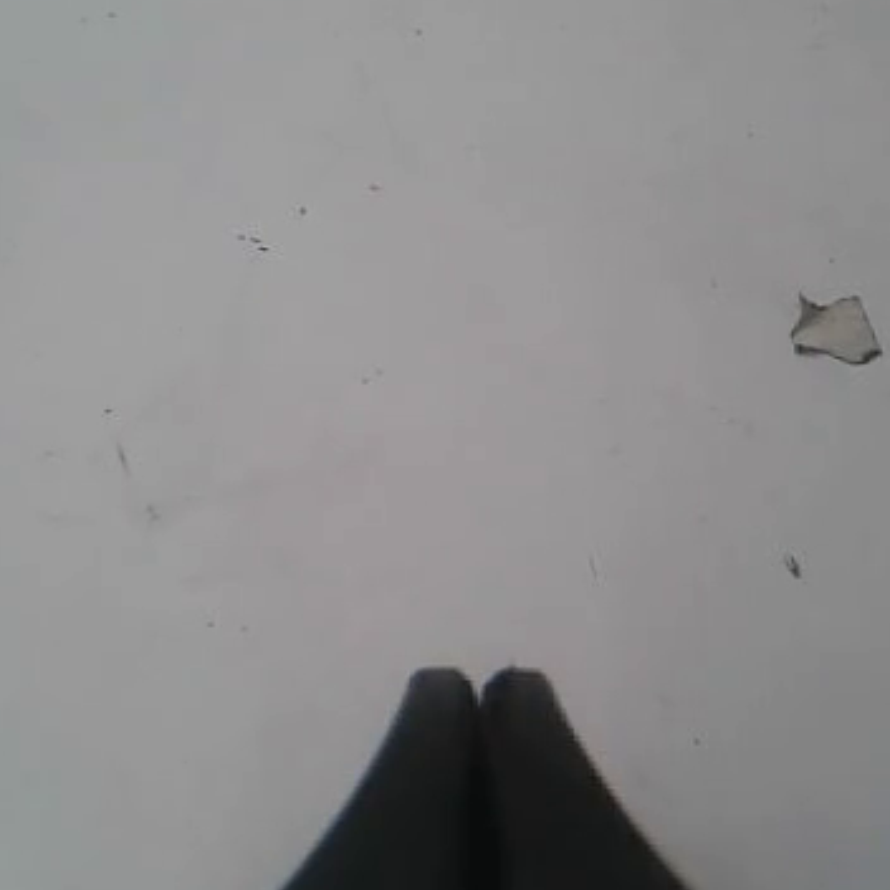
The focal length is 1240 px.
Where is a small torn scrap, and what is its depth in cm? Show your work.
Position in the image: (833, 327)
Edges: (792, 331), (871, 331)
Size in the image = 871 − 792 = 79 px
Physical size ≈ 1.9 cm
Distance from the camera = focal length × physical size / size in the image = 1240 × 1.9 / 79 = 29.8 cm
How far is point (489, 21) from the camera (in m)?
0.364
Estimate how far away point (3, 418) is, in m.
0.266
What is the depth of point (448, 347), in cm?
28.5
